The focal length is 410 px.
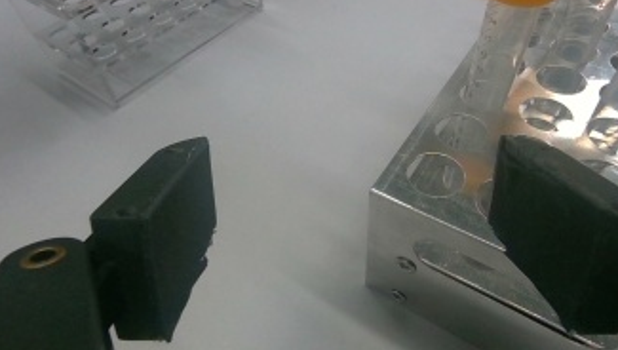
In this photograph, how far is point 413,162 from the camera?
142mm

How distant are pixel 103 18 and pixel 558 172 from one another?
0.877 feet

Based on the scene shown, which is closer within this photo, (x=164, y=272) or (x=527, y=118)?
(x=164, y=272)

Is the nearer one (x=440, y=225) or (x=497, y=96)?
(x=440, y=225)

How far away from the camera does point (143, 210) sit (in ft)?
0.23

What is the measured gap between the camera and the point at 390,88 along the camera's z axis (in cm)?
28.0

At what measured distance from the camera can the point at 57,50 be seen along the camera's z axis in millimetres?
285

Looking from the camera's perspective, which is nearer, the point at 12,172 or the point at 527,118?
the point at 527,118

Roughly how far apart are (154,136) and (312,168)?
10.7 cm

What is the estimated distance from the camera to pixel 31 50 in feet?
1.14

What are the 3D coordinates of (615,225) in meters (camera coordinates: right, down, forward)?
(0.051, 0.008, 0.066)

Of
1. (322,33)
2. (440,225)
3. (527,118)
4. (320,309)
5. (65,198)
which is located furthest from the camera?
(322,33)

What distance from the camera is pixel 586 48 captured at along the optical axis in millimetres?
162

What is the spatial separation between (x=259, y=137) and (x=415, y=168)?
0.455 ft

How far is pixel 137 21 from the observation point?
11.01 inches

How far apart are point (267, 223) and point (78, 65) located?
175 millimetres

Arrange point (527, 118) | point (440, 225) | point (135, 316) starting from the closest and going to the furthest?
point (135, 316)
point (440, 225)
point (527, 118)

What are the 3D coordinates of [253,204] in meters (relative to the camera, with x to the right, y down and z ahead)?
(-0.030, 0.016, 0.228)

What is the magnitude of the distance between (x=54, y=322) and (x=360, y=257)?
0.16m

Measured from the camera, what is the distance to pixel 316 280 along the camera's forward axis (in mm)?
197

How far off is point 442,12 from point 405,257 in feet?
0.84

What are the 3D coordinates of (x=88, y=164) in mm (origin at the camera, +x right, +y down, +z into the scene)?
(-135, -6, 257)

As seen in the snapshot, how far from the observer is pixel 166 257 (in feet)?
0.25
